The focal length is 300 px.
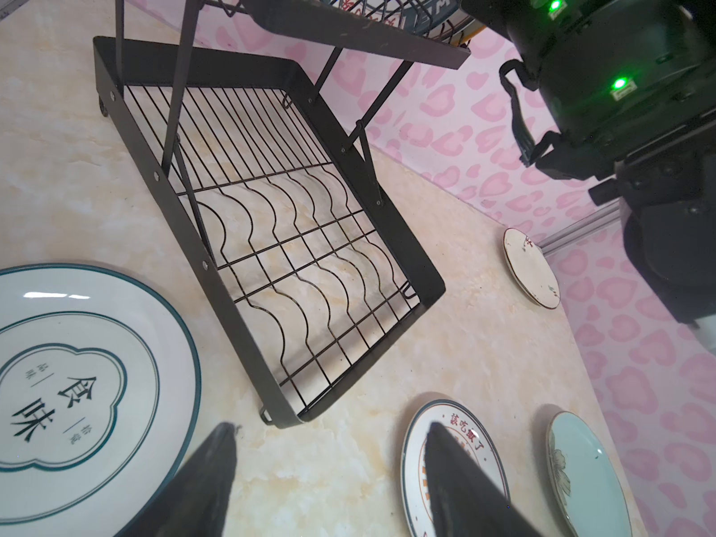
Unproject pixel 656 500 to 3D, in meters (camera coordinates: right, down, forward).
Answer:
(0.569, 0.417, 0.640)

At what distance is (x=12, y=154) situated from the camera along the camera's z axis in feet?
0.81

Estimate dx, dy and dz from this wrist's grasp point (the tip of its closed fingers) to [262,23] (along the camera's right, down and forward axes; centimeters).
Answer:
(-3.8, -16.6, 5.2)

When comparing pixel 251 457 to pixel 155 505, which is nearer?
pixel 155 505

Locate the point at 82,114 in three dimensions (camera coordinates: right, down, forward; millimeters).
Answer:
(-306, -159, 301)

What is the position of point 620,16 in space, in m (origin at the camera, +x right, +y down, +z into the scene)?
(0.121, -0.110, 0.153)

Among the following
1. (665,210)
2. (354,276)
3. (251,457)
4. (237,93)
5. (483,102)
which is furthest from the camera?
(483,102)

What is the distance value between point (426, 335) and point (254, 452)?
0.29 metres

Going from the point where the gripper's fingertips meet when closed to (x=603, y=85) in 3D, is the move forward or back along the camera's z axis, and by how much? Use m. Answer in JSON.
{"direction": "forward", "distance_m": 0.062}

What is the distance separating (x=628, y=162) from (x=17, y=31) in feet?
1.86

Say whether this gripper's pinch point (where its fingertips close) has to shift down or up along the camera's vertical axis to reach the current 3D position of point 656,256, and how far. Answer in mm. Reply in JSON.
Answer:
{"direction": "up", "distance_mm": 56}

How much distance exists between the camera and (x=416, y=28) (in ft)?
0.85

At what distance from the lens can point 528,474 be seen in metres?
0.47

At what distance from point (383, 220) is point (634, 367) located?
0.68 m

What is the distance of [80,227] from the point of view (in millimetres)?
258

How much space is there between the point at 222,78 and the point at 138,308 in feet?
1.04

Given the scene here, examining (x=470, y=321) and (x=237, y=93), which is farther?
(x=470, y=321)

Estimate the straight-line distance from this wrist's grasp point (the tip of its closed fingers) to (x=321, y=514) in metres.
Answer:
0.25

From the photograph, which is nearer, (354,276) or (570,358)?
(354,276)

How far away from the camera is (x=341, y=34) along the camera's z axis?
0.18 metres

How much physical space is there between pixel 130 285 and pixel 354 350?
23.8 centimetres

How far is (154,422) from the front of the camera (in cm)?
22.9

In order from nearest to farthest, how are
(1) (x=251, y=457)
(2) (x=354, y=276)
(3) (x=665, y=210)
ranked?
(3) (x=665, y=210), (1) (x=251, y=457), (2) (x=354, y=276)

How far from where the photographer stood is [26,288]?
20.7cm

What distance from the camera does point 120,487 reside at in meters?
0.20

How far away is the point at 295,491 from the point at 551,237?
92.5 cm

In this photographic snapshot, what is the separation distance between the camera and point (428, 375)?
0.44 metres
